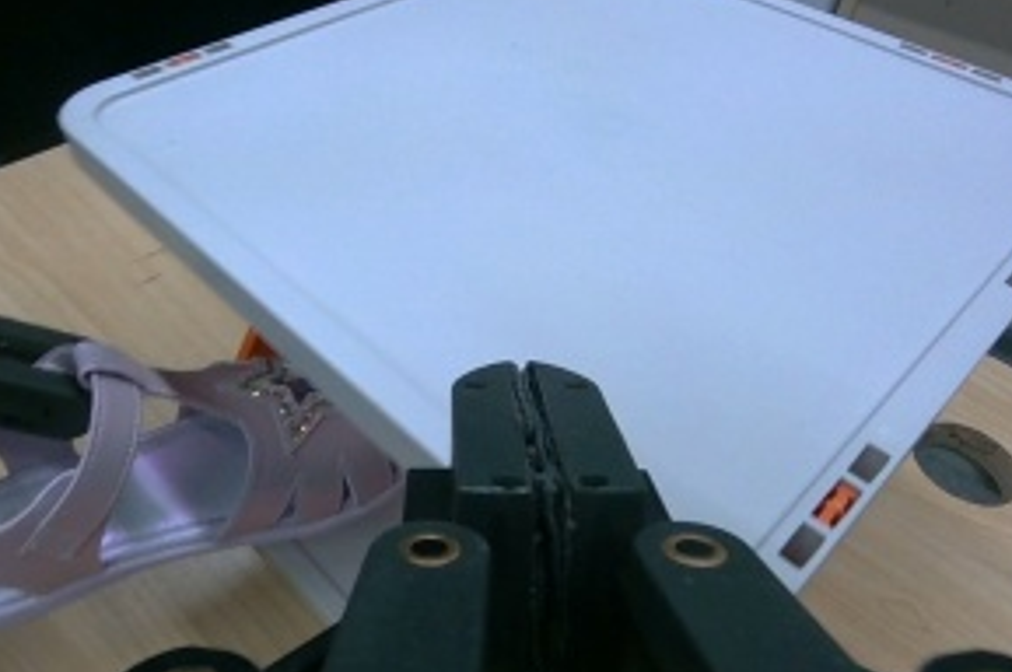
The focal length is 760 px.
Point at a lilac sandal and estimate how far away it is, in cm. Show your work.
Position in the image: (260, 470)
Edges: (88, 345), (151, 563)
Size in pixels = √((151 − 88)² + (563 − 345)²) = 227 px
Real size ≈ 7.3 cm
Distance = focal length × real size ÷ size in pixels = 760 × 7.3 ÷ 227 = 24.4 cm
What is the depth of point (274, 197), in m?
0.205
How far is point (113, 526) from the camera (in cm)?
23.6
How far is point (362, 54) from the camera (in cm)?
26.2
